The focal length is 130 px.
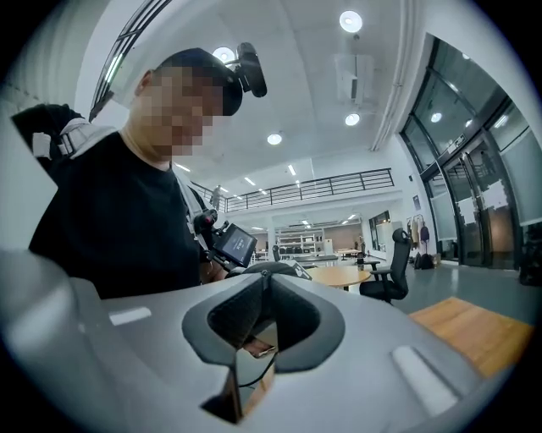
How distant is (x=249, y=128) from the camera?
3461mm

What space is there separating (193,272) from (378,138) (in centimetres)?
530.8

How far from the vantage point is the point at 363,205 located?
3719 mm

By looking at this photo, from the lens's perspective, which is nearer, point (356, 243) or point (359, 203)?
point (359, 203)

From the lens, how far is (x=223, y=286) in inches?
3.17

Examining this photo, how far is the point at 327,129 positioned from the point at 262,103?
2143mm

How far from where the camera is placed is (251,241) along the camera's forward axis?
35.7 cm

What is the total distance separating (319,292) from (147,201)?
0.249 m

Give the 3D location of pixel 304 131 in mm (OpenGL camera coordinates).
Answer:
(1167, 2559, -3582)

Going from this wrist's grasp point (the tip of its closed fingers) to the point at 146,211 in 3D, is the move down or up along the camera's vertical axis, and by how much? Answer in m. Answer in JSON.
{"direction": "up", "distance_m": 0.056}

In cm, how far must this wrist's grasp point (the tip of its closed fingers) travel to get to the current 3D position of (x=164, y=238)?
16.6

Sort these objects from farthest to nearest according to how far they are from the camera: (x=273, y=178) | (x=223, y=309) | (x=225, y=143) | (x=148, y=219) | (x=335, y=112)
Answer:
(x=273, y=178) > (x=225, y=143) > (x=335, y=112) > (x=148, y=219) > (x=223, y=309)

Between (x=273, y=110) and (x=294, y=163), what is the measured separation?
2168mm

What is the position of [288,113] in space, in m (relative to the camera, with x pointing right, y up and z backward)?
(0.591, 2.787, -3.079)

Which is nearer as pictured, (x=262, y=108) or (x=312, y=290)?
(x=312, y=290)

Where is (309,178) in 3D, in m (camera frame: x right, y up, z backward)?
(1.601, 1.321, -4.675)

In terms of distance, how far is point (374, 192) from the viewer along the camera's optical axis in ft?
11.198

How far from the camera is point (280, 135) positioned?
373.5cm

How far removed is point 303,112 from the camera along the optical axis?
2.999 m

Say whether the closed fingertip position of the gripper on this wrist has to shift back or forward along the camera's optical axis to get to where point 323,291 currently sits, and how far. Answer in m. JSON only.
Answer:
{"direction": "back", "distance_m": 0.036}

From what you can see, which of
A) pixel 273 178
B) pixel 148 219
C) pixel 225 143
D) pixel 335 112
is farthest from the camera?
pixel 273 178

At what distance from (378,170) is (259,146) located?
4.122 meters

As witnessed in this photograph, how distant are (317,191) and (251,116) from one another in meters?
3.258

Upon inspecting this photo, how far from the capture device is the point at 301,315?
0.067 m

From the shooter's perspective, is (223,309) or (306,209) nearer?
(223,309)

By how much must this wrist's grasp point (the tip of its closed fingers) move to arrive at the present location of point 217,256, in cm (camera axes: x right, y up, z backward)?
(-10.7, -4.7, -16.8)

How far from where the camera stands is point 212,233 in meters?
0.312
